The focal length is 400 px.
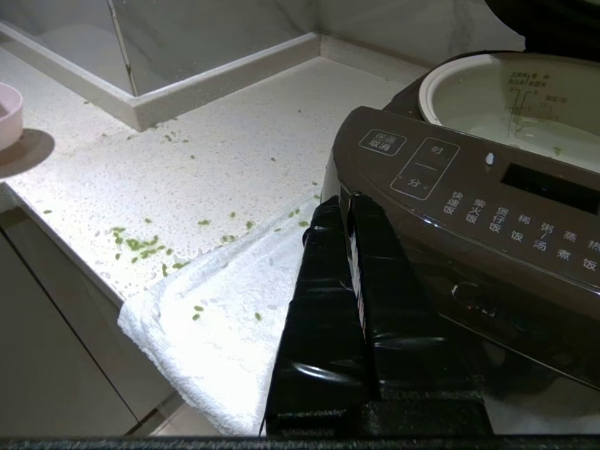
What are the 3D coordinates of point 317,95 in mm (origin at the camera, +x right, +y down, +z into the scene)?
(31, -219, 680)

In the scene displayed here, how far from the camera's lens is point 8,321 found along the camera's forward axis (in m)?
0.61

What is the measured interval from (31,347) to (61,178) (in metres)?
0.33

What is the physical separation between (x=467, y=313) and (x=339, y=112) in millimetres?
512

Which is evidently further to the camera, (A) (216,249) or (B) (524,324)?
(A) (216,249)

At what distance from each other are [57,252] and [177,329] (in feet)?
1.23

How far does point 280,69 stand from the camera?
2.435ft

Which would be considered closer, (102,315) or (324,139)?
(324,139)

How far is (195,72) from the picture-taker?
0.63 meters

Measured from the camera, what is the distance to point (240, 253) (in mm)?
408

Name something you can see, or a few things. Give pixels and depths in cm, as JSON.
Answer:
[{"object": "pale pot", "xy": [574, 119], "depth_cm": 38.8}, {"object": "dark brown rice cooker", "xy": [511, 213], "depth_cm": 17.4}]

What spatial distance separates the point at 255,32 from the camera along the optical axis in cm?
68.4

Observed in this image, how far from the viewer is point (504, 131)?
405 mm

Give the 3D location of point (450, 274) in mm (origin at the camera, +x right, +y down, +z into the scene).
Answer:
(65, 21, 170)

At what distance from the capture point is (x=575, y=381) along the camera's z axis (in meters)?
0.17

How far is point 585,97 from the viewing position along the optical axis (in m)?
0.37

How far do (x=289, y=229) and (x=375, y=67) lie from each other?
1.471 feet

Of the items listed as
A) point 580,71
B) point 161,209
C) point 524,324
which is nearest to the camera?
point 524,324
